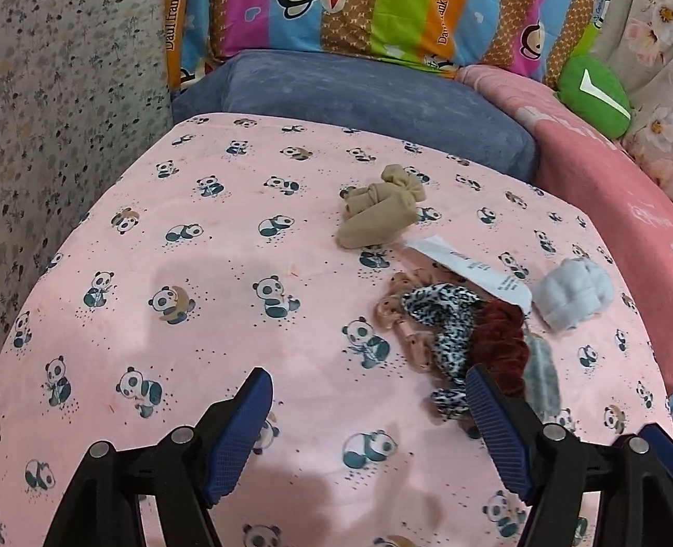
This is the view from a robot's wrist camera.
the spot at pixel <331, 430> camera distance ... 172 mm
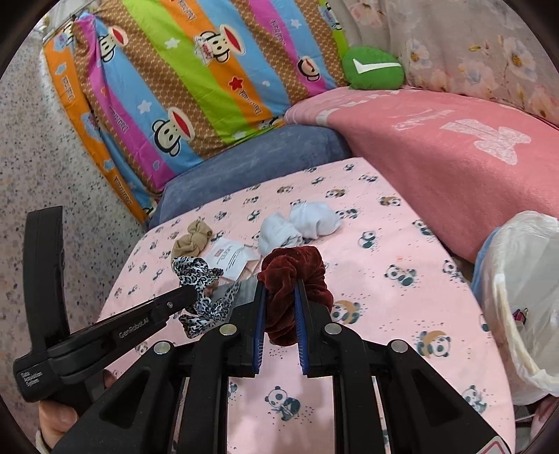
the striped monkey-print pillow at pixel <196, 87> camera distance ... 725 mm
